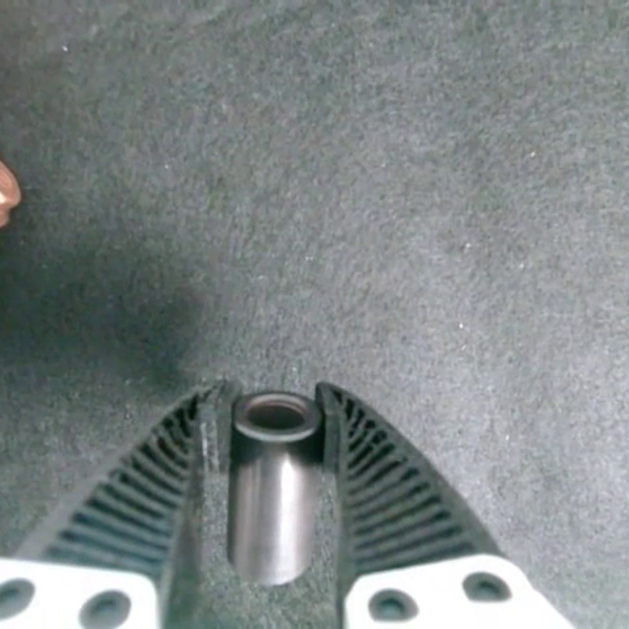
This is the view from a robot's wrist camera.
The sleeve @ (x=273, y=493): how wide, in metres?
0.018 m.
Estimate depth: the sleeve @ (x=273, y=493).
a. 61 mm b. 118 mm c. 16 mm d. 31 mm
b
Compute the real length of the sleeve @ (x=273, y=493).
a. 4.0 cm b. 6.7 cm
a
